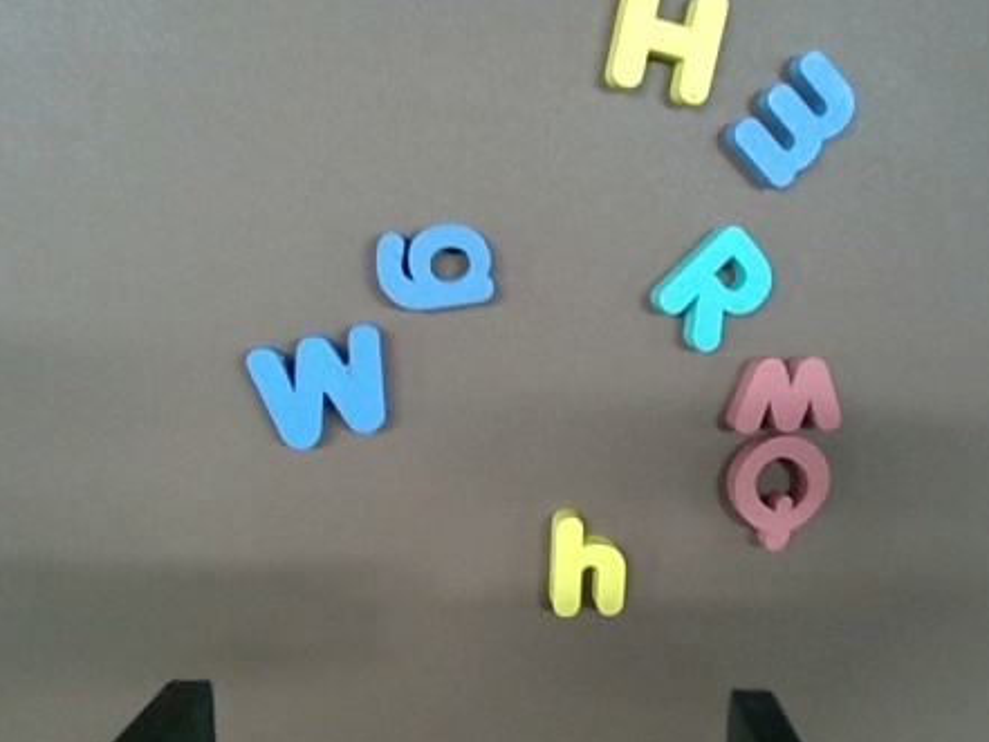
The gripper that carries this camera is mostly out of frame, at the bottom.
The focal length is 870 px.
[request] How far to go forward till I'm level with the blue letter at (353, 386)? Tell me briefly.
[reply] 10cm in the pointing direction.
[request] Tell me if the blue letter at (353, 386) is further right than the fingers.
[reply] no
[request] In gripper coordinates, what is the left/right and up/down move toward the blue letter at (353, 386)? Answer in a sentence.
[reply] It's 4cm to the left and 6cm up in the gripper's frame.
